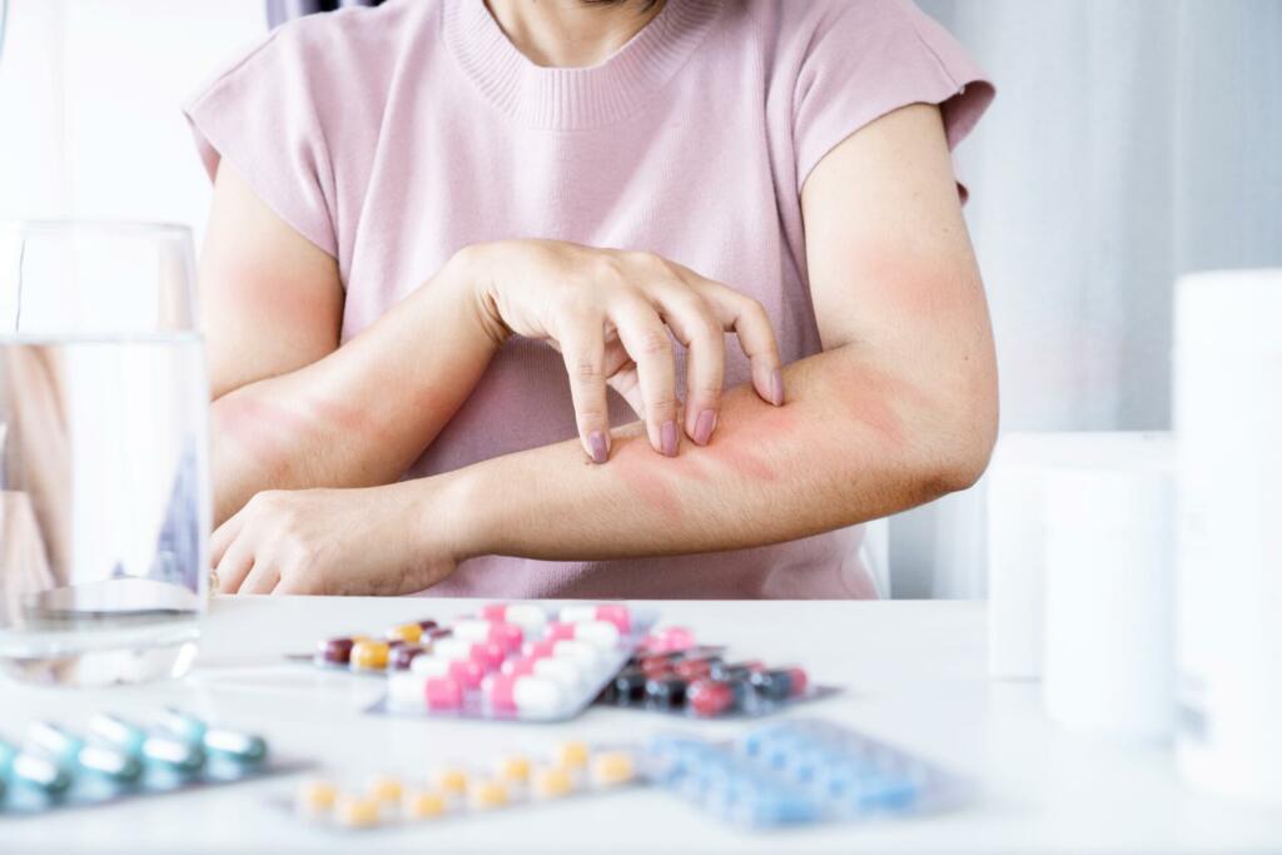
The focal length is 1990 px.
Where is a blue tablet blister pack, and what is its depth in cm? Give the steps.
Position in the image: (800, 776)
Opposite edges: (646, 765), (967, 786)
Size in pixels = √((967 − 646)² + (786 − 765)²) = 322 px
Actual size ≈ 8.2 cm
Depth = focal length × actual size ÷ size in pixels = 1990 × 8.2 ÷ 322 = 50.7 cm
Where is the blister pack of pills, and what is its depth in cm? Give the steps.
Position in the image: (465, 789)
Opposite edges: (296, 811), (636, 765)
Size in pixels = √((636 − 296)² + (811 − 765)²) = 343 px
Actual size ≈ 8.9 cm
Depth = focal length × actual size ÷ size in pixels = 1990 × 8.9 ÷ 343 = 51.6 cm
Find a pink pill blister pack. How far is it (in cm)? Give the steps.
Position in the image: (518, 661)
Opposite edges: (369, 707), (651, 626)
Size in pixels = √((651 − 369)² + (707 − 626)²) = 293 px
Actual size ≈ 9.0 cm
Depth = focal length × actual size ÷ size in pixels = 1990 × 9.0 ÷ 293 = 61.1 cm
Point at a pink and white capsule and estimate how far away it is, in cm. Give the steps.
Position in the image: (523, 694)
Opposite edges: (485, 689), (565, 700)
Size in pixels = √((565 − 485)² + (700 − 689)²) = 81 px
Actual size ≈ 2.3 cm
Depth = focal length × actual size ÷ size in pixels = 1990 × 2.3 ÷ 81 = 56.5 cm
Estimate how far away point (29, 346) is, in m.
0.619
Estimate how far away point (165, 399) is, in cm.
62.5
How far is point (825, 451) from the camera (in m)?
0.903
